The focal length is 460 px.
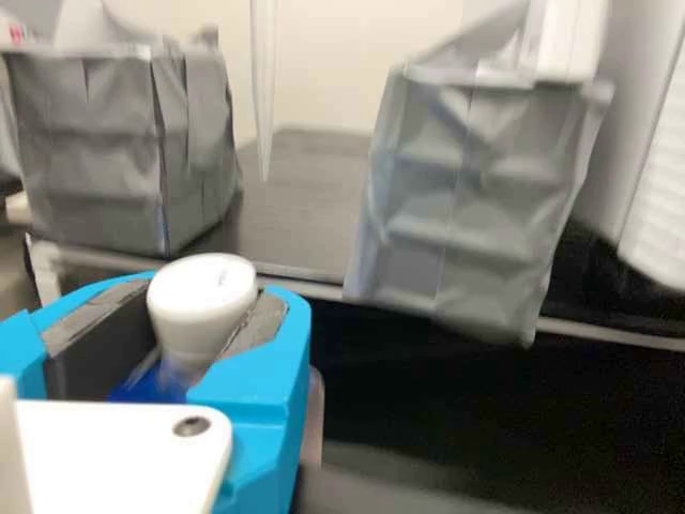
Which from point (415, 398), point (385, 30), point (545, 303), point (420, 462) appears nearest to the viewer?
point (545, 303)

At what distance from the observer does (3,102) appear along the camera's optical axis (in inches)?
10.46

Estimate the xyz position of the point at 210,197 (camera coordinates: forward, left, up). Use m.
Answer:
(0.314, 0.088, 0.041)

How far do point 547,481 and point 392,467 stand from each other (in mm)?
116

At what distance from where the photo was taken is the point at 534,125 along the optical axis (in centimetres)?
18.4

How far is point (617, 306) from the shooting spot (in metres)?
0.25

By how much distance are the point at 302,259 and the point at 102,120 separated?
5.20 inches

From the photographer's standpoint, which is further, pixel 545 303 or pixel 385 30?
pixel 385 30

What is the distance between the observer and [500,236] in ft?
0.68

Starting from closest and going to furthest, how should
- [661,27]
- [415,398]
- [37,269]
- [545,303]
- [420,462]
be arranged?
1. [661,27]
2. [545,303]
3. [37,269]
4. [420,462]
5. [415,398]

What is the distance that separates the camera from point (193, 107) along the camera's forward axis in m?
0.28

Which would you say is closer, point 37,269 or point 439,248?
point 439,248

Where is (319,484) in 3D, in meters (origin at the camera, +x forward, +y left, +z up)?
(0.143, 0.007, -0.069)

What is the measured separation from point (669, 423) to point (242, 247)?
1.287 feet

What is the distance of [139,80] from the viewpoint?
240 millimetres

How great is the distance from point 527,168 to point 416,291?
7.5 centimetres

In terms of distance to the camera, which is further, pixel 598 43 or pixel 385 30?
pixel 385 30

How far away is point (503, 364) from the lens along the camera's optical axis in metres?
0.46

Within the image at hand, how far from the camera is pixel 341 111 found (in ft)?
2.31

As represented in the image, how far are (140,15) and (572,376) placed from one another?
77.5 centimetres

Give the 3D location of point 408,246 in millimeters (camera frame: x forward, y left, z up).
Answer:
(218, -31, 5)

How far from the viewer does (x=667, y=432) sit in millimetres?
400

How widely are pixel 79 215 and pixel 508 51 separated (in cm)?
25.7
